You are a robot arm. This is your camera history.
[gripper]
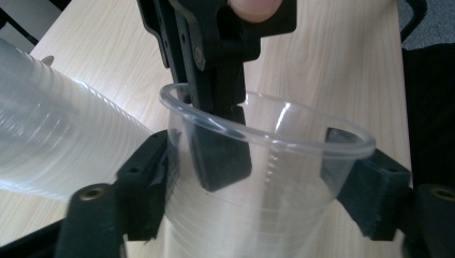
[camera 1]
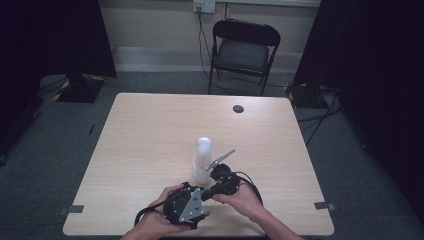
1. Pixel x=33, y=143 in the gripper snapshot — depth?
10.9 cm
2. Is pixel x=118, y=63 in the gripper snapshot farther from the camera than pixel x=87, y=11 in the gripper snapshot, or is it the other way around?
pixel x=87, y=11 in the gripper snapshot
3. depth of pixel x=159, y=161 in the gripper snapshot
7.9 cm
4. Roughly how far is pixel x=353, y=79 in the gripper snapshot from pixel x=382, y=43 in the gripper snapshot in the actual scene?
4.0 cm
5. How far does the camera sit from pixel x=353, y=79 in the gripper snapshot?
17.9 cm
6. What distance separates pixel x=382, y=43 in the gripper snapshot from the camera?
18.4 cm
